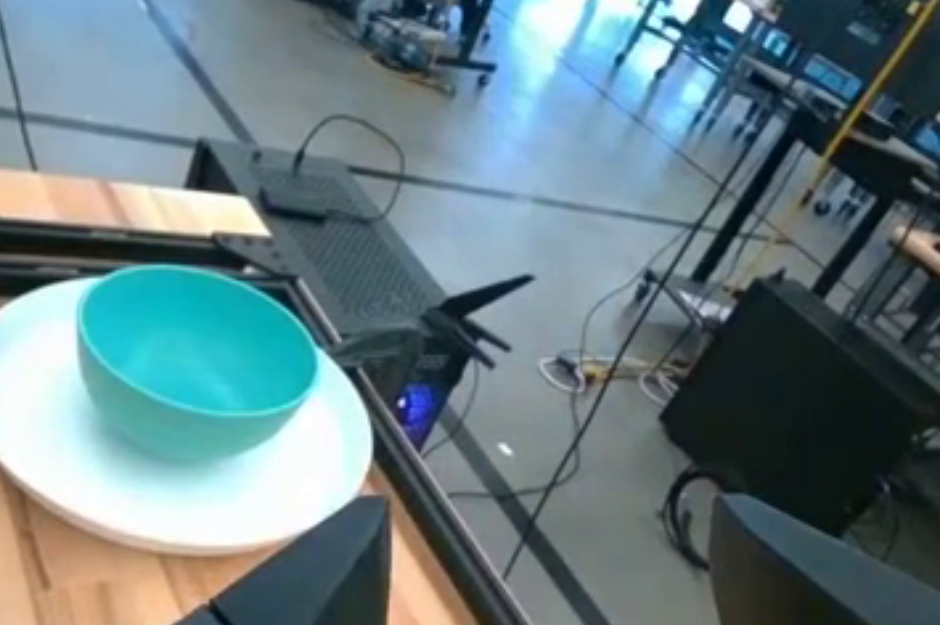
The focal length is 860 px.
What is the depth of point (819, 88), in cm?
288.2
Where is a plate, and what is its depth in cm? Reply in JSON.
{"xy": [221, 507], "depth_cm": 52.3}
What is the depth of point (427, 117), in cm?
423.3
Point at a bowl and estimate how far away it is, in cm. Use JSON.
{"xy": [199, 358], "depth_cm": 60.1}
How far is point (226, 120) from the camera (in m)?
3.224
